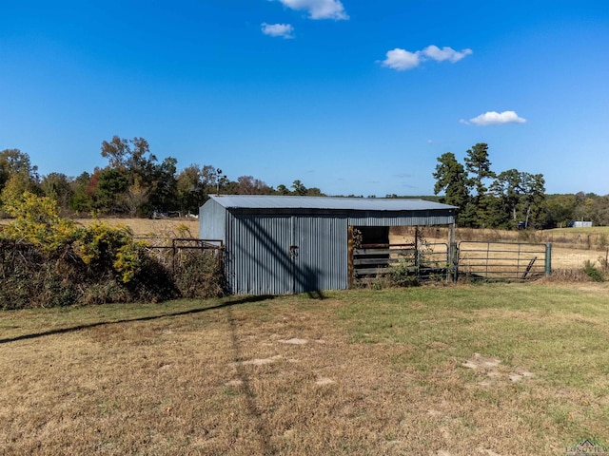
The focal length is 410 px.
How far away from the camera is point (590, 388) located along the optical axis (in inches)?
192

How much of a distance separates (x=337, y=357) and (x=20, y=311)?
7.15 meters

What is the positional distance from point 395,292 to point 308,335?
5234 millimetres

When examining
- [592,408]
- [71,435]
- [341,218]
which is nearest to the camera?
[71,435]

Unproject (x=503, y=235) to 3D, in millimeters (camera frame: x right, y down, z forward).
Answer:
(18359, 657, 37438)

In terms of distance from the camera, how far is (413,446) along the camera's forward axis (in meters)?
3.54

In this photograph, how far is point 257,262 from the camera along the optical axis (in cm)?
1151

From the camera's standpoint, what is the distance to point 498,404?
14.5ft

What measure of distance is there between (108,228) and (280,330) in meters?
5.31

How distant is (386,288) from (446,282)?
7.38ft

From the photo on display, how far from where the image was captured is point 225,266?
11148 mm

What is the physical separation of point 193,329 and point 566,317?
7.74m

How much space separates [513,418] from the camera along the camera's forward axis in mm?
4090

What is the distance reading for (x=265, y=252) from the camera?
38.1 feet

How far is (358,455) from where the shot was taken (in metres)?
3.38

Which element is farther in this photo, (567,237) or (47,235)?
(567,237)

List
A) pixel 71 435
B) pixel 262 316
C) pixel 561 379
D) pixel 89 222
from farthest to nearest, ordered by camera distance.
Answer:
1. pixel 89 222
2. pixel 262 316
3. pixel 561 379
4. pixel 71 435

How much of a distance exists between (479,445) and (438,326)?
4405mm

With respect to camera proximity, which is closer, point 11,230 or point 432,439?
point 432,439

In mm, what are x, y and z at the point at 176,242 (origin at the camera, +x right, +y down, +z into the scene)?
(-3628, 418, 11523)

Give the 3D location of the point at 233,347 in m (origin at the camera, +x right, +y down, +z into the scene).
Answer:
(-1.11, 1.87, 6.37)

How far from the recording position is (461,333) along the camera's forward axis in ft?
24.0

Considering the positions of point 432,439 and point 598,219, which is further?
point 598,219
